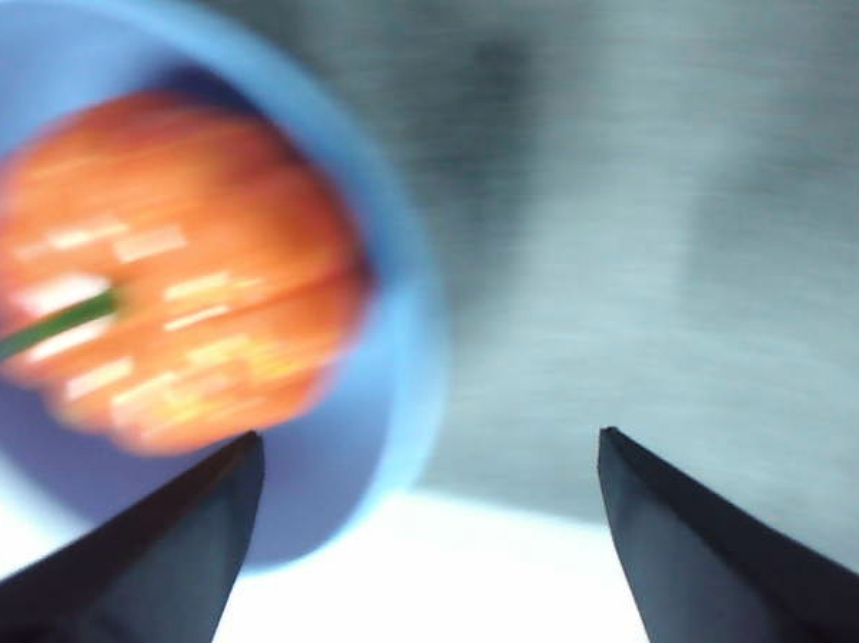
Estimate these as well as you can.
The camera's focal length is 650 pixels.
Query: What direction should the gripper shift laterally to get farther from the pumpkin?
Result: right
Query: Gripper stays still; the blue bowl at [50, 48] moves. Left or right in the image to align?
Result: right
Query: Direction in the image for moving the pumpkin to the blue bowl at [50, 48]? Answer up or down.
Result: up
